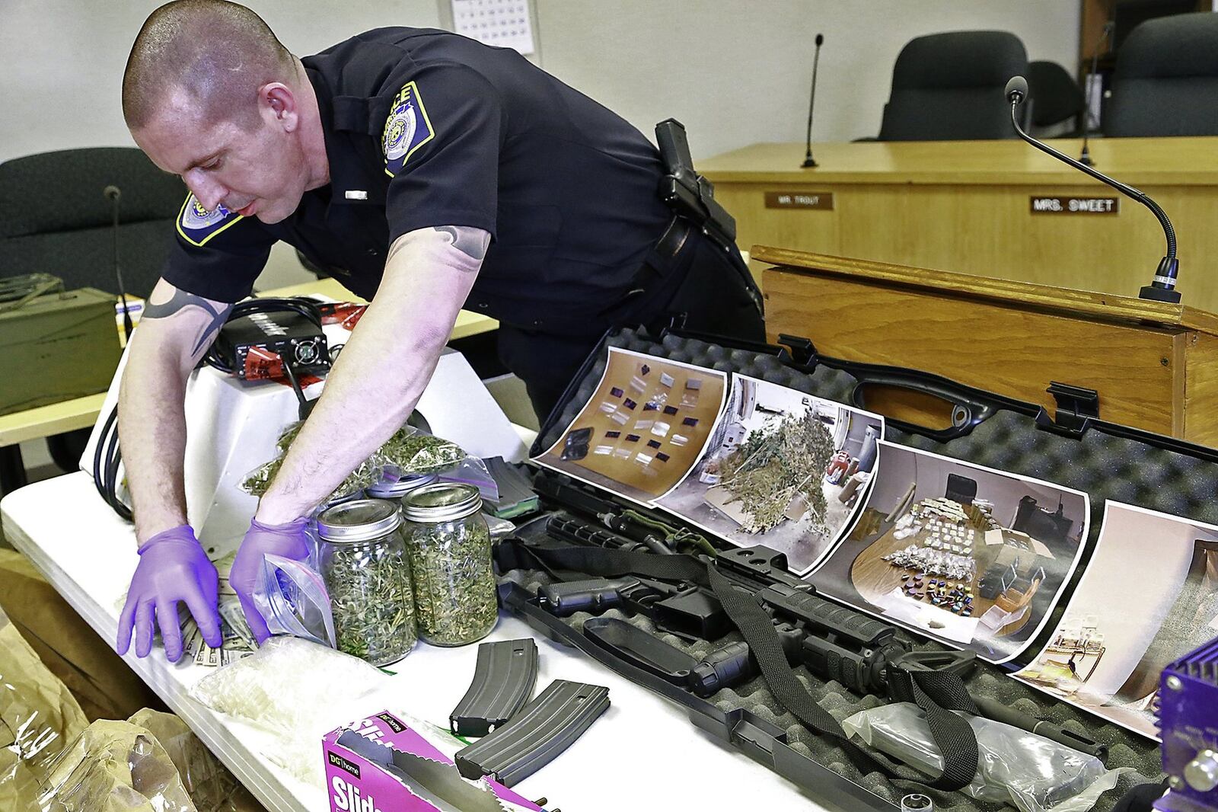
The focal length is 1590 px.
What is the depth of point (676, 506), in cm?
210.1
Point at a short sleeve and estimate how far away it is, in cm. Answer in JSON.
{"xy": [442, 150], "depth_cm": 202.8}
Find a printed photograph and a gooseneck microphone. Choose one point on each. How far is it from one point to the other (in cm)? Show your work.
Printed photograph: at (959, 551), depth: about 182.7 cm
Gooseneck microphone: at (1169, 261), depth: about 197.8 cm
Difference across the image: about 45.5 cm
Depth difference = 197.8 - 182.7 = 15.1 cm
Distance = sqrt(difference across the image^2 + depth difference^2) = sqrt(45.5^2 + 15.1^2) = 47.9 cm
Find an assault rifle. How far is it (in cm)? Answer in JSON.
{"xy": [706, 609], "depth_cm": 185.7}
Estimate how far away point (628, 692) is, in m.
1.829
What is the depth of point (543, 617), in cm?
192.9
